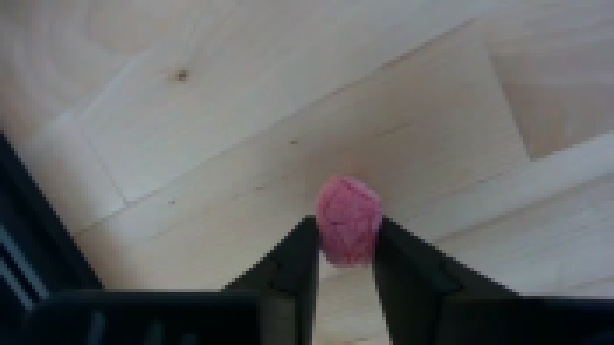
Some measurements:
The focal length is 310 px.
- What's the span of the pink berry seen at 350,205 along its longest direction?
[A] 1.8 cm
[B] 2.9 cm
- B
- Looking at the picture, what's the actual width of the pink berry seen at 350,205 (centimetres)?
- 2.0 cm
